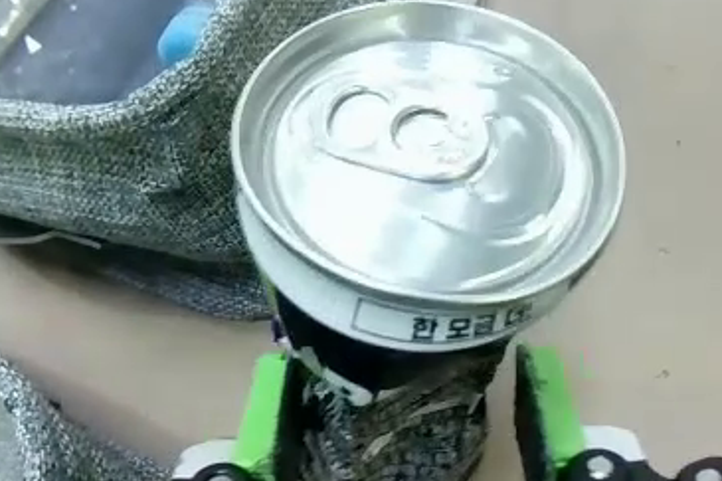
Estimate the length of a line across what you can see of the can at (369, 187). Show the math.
Real span ≈ 5.8 cm
Edges: (238, 104), (554, 304)
Span in pixels = √((554 − 238)² + (304 − 104)²) = 374 px
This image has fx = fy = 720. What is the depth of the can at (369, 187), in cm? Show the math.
Distance from the camera = focal length × real span ÷ span in pixels = 720 × 5.8 ÷ 374 = 11.2 cm
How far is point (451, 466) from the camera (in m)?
0.163
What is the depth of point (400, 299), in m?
0.099
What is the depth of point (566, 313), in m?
0.216
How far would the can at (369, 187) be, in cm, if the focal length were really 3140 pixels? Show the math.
Distance from the camera = focal length × real span ÷ span in pixels = 3140 × 5.8 ÷ 374 = 48.7 cm
